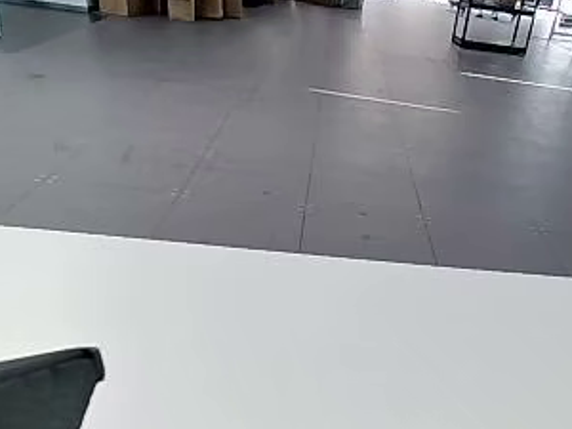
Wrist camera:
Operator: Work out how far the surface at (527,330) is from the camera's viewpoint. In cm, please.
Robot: Somewhere near 37.0 cm.
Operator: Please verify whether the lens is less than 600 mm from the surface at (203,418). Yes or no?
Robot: Yes
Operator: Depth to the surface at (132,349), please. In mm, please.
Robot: Depth: 332 mm.
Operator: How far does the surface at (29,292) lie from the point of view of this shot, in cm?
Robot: The surface at (29,292) sits about 38.1 cm away.
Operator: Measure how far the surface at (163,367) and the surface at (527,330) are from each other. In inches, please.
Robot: Just about 9.3 in.
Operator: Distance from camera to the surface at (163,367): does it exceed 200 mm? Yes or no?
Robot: Yes
